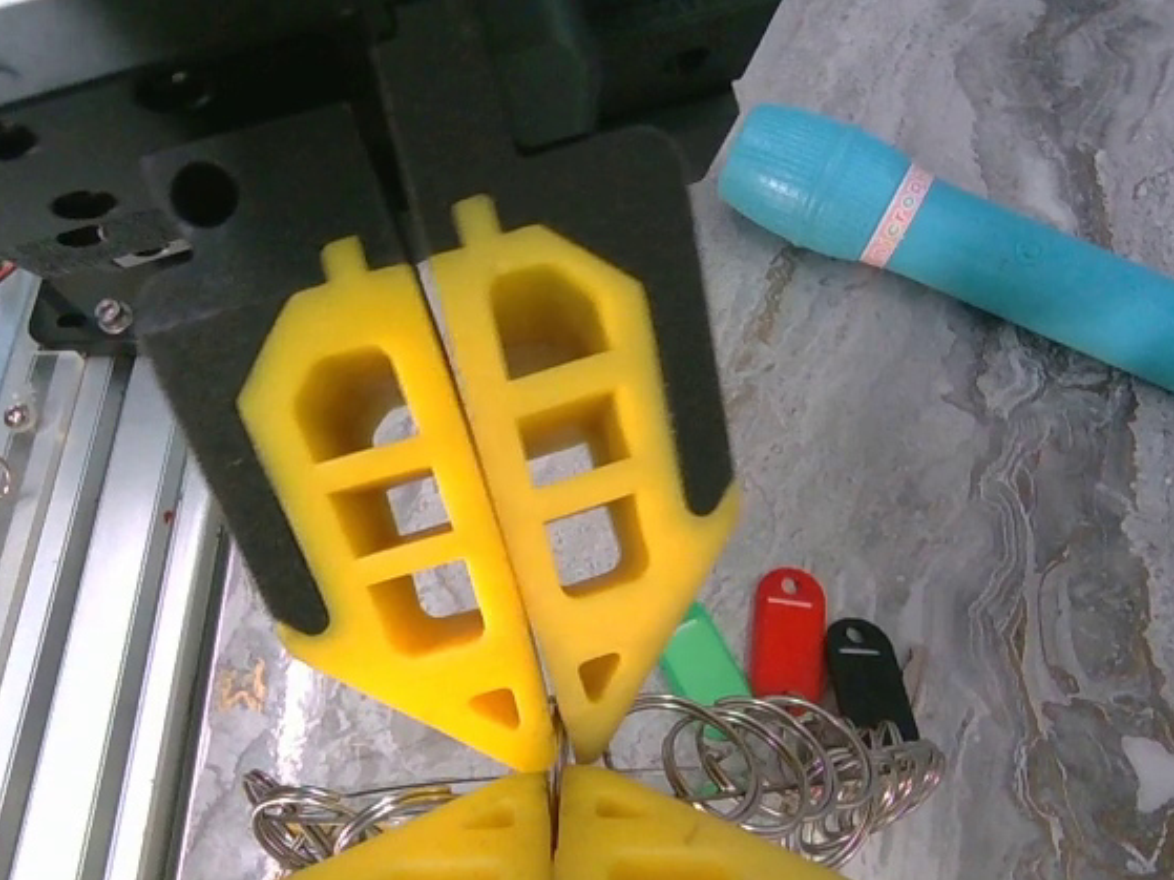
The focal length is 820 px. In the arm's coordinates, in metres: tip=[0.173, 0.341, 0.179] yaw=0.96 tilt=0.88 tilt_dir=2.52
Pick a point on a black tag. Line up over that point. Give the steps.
Black tag: at (868, 671)
Spot straight below the gripper: (553, 860)
Gap right in the picture ≈ 0.095 m
Gap up in the picture ≈ 0.049 m
Picture right, in the arm's axes = (cos(yaw), sin(yaw)) = (cos(0.96), sin(0.96)) = (0.574, 0.819)
Picture up, in the arm's axes = (-sin(yaw), cos(yaw)) = (-0.819, 0.574)
Move = gap right × picture right + gap up × picture up = 0.095 × (0.574, 0.819) + 0.049 × (-0.819, 0.574) = (0.014, 0.106) m
New position = tip + move = (0.173, 0.341) + (0.014, 0.106) = (0.187, 0.447) m
Length of the move = √(0.014² + 0.106²) = 0.107 m
Lined up already (within 0.02 m)? 0.107 ≥ 0.02, so no
